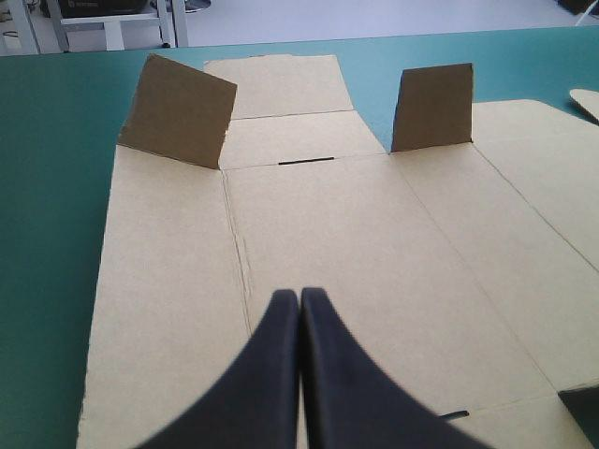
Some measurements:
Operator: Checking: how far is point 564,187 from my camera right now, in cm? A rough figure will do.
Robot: 47 cm
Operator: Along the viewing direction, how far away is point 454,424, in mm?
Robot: 276 mm
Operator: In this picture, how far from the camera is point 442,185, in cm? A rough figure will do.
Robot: 46 cm
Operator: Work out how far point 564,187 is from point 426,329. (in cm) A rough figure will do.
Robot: 25 cm
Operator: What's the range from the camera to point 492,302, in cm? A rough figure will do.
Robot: 35 cm
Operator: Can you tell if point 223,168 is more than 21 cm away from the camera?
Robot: Yes
